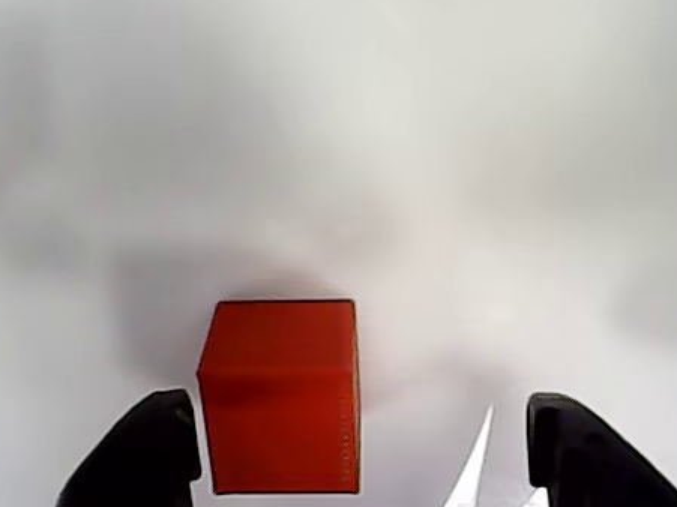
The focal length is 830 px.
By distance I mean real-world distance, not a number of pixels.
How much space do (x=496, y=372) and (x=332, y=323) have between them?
0.031 metres

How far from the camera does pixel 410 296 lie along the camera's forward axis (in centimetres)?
13.2

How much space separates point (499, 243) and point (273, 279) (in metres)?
0.037

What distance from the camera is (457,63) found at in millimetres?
117

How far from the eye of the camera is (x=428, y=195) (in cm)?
12.5

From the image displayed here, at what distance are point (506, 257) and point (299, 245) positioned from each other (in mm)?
33

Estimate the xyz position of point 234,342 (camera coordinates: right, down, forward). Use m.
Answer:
(-0.016, 0.013, 0.122)

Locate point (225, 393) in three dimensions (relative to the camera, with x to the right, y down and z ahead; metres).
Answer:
(-0.016, 0.020, 0.114)

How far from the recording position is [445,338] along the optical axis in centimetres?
13.5

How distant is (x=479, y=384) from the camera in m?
0.138

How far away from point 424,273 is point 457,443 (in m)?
0.034

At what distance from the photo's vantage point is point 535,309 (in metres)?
0.131

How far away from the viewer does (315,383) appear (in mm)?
113

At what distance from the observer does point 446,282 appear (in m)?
0.131

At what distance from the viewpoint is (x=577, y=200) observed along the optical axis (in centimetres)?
12.3

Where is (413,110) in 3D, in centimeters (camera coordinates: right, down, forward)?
(1.1, -2.1, 12.0)

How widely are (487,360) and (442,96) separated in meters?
0.045
